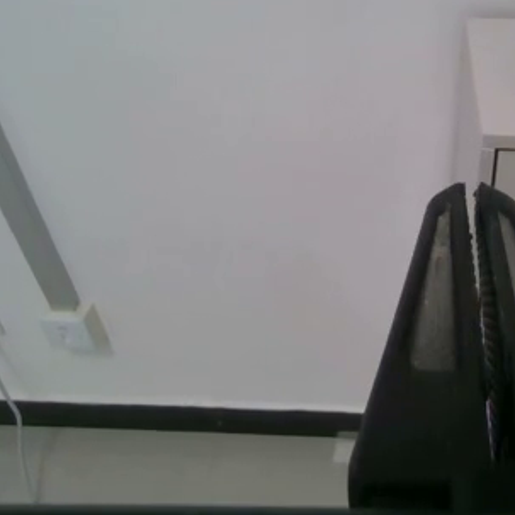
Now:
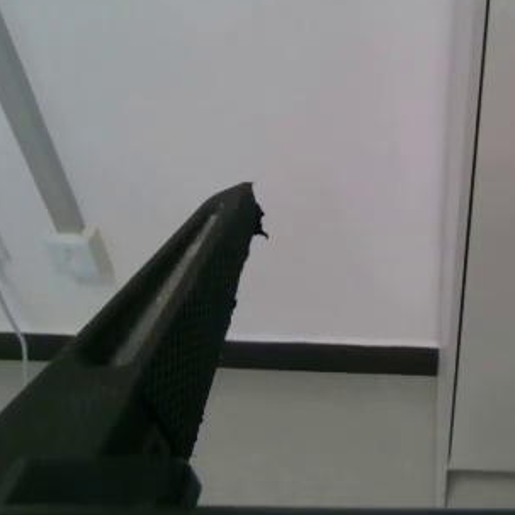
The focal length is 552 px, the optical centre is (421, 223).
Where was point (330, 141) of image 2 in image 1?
[330, 227]
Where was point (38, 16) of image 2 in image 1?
[29, 106]
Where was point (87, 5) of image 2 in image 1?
[80, 97]
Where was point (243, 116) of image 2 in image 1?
[241, 202]
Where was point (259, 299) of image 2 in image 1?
[257, 372]
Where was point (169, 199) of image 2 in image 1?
[165, 279]
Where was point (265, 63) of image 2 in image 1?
[263, 153]
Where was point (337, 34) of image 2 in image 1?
[337, 126]
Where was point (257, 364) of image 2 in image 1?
[255, 432]
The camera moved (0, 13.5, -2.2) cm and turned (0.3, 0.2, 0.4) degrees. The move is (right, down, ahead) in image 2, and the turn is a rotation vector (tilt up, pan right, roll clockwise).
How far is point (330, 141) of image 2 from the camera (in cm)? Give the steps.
Same point in image 1: (330, 227)
Lens distortion: small
Corrected for the turn = (330, 227) rotated by (-0.3, -0.2, -0.4) degrees = (328, 231)
Disparity in y = 231 - 141 = 90 px
Pixels from centre = 231 - 223 = 8 px
Depth = (focal length * move down - pixels from centre * move ahead) / disparity = (552 * 13.5 - 8 * (-2.2)) / 90 = (7452 - (-17.6)) / 90 = 7469.6 / 90 = 83.0 cm
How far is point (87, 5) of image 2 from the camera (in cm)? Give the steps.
Same point in image 1: (80, 97)
Lens distortion: small
Corrected for the turn = (80, 97) rotated by (-0.3, -0.2, -0.4) degrees = (77, 102)
Disparity in y = 102 - 5 = 97 px
Pixels from centre = 102 - 223 = -121 px
Depth = (focal length * move down - pixels from centre * move ahead) / disparity = (552 * 13.5 - (-121) * (-2.2)) / 97 = (7452 - 266.2) / 97 = 7185.8 / 97 = 74.1 cm
